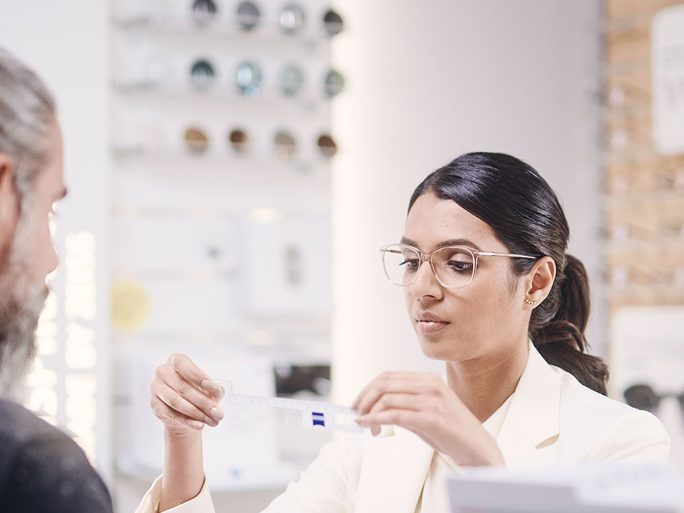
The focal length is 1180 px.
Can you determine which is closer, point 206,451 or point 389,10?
point 206,451

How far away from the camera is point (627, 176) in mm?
5590

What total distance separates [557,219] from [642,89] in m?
3.30

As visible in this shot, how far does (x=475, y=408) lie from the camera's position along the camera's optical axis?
239 cm

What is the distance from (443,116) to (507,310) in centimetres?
324

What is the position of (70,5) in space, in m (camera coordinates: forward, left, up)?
(4.54, 1.04, 0.97)

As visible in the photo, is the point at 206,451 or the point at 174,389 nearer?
the point at 174,389

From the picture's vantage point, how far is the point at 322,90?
16.4ft

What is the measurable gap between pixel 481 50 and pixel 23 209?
4.62m

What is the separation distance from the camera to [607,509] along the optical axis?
118cm

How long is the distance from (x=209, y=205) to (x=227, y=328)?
51cm

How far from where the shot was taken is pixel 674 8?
5264mm

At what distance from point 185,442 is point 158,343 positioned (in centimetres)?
269

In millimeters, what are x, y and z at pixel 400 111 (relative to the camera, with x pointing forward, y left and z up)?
(5412, -267, 665)

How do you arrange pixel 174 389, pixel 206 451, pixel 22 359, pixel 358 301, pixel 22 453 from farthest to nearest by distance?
pixel 358 301 > pixel 206 451 > pixel 174 389 > pixel 22 359 > pixel 22 453

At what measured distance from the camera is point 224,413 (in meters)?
2.04

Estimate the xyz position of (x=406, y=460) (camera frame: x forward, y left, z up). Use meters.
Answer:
(2.30, -0.13, -0.40)

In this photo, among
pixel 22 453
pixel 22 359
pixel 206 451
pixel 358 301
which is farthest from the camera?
pixel 358 301

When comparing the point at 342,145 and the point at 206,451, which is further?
the point at 342,145

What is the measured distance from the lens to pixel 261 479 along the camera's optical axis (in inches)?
177

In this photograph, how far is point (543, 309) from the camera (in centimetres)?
258

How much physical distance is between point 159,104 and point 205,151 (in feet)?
0.87

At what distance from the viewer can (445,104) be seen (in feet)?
18.1
